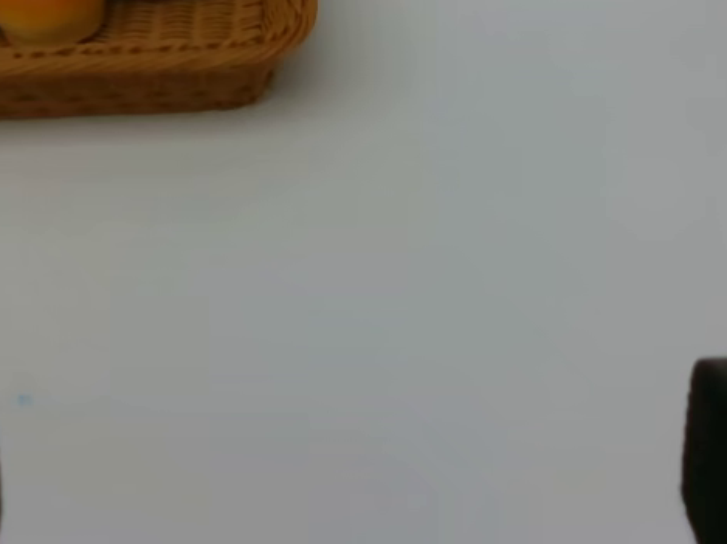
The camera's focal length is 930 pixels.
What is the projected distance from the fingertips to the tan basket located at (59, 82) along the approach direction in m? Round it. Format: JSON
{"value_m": 0.39}
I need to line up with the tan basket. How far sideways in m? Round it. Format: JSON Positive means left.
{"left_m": 0.14}
